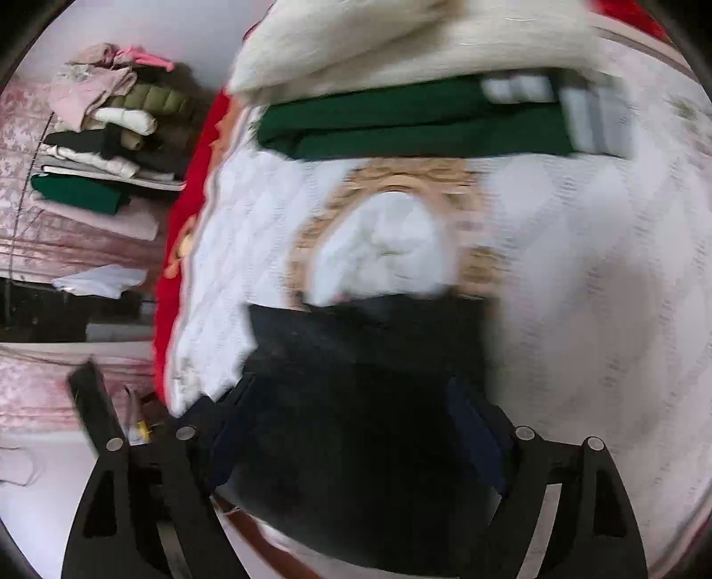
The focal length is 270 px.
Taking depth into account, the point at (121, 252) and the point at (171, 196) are 0.48 m apart.
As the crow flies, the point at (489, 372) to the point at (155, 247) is 1.82 m.
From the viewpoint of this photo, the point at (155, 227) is 1.30 m away.
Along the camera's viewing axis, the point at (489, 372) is 0.19 m out.
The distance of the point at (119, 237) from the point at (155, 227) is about 0.26 m.
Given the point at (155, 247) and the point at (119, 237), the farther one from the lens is the point at (155, 247).
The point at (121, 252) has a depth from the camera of 1.26 m.
